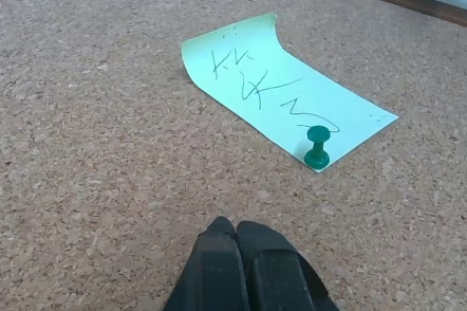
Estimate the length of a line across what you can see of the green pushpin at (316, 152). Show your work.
Physical span ≈ 1.4 cm
Opposite edges: (316, 169), (318, 125)
Span in pixels = √((318 - 316)² + (169 - 125)²) = 44 px
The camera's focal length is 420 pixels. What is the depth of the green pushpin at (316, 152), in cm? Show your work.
Depth = focal length × physical span / span in pixels = 420 × 1.4 / 44 = 13.4 cm
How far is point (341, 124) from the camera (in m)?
0.15
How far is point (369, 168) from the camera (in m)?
0.14
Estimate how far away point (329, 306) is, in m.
0.07
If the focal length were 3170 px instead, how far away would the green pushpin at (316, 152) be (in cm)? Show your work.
Depth = focal length × physical span / span in pixels = 3170 × 1.4 / 44 = 100.9 cm
